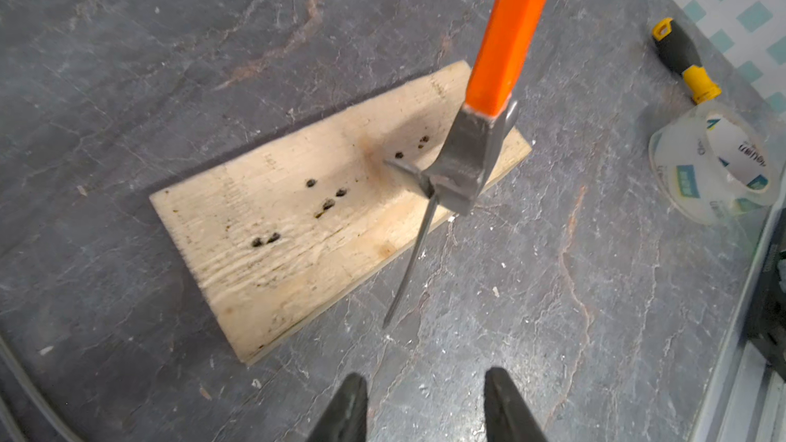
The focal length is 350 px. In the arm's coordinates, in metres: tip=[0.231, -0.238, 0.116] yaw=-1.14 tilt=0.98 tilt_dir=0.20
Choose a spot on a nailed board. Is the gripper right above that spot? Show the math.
Nailed board: at (266, 286)
Spot straight below the gripper: (360, 390)
Offset right in the picture ~ -0.051 m
Offset up in the picture ~ 0.038 m
Picture right, in the arm's axes = (cos(yaw), sin(yaw)) = (cos(-1.14), sin(-1.14)) = (0.418, -0.909)
Picture up, in the arm's axes = (-sin(yaw), cos(yaw)) = (0.909, 0.418)
Move = offset right * picture right + offset up * picture up = -0.051 * (0.418, -0.909) + 0.038 * (0.909, 0.418) = (0.013, 0.062) m
New position = tip + move = (0.231, -0.238) + (0.013, 0.062) = (0.244, -0.176) m
Distance to move = sqrt(0.013**2 + 0.062**2) = 0.063 m
Lined up (within 0.02 m)? 0.063 >= 0.02, so no
